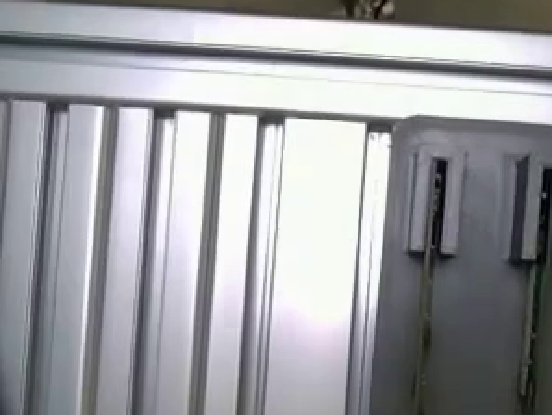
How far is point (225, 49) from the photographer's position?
273 millimetres

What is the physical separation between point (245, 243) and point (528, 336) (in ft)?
0.344

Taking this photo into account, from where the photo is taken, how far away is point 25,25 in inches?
11.05

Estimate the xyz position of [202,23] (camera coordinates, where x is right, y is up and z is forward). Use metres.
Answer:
(-0.025, 0.065, 0.273)

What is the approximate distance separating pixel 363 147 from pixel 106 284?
0.105 m

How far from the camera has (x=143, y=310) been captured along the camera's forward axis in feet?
0.885

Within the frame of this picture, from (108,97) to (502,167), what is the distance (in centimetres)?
14.3

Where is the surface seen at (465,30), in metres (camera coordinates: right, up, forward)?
(0.068, 0.063, 0.261)

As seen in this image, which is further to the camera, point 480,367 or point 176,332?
point 176,332

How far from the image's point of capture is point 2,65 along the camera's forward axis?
283 millimetres

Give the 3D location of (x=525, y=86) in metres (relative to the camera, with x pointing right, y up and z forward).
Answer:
(0.091, 0.044, 0.261)

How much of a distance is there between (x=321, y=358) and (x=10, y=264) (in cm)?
11.7

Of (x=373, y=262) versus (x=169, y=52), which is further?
(x=169, y=52)

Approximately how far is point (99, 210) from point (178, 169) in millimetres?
32

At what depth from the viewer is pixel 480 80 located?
263 millimetres

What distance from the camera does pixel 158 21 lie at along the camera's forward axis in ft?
0.903

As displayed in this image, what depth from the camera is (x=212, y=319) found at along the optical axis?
0.265 m

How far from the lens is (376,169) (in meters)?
0.264

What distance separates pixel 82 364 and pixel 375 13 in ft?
1.887

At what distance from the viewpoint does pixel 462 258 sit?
0.814ft

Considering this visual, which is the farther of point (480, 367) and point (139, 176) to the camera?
point (139, 176)
